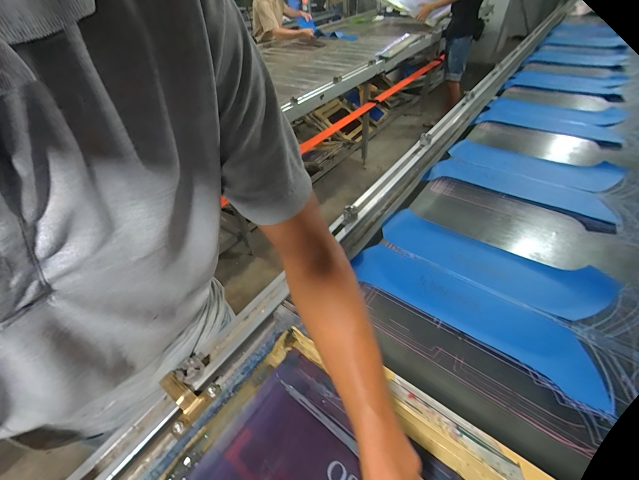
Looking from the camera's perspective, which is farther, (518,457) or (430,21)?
(430,21)

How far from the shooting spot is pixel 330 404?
17.89 inches

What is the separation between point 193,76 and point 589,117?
59.84 inches

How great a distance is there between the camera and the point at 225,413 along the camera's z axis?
18.06 inches

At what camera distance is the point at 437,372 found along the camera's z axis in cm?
49.1

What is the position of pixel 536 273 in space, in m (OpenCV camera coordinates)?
(0.474, 0.074, 0.600)

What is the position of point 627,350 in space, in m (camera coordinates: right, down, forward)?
(0.541, 0.195, 0.482)

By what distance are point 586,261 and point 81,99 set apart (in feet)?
2.877

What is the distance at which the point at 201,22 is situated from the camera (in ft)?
0.548

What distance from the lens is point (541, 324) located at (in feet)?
1.732

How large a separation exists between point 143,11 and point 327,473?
0.533 meters

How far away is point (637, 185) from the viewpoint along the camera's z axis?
0.815 m

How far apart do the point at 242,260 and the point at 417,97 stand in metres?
2.028

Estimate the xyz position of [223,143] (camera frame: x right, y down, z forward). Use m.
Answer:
(-0.076, -0.077, 0.218)

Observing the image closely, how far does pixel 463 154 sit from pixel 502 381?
75.1 cm

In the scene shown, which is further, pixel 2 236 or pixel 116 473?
pixel 116 473

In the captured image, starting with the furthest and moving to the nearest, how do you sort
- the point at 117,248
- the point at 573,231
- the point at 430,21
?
1. the point at 430,21
2. the point at 573,231
3. the point at 117,248

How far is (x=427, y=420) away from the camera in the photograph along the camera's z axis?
0.410 meters

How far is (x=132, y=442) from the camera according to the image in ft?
1.410

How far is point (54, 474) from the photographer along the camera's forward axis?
102.8cm

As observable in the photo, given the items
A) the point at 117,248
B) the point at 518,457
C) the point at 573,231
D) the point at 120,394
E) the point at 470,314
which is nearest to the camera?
the point at 117,248

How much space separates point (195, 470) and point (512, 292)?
25.75 inches
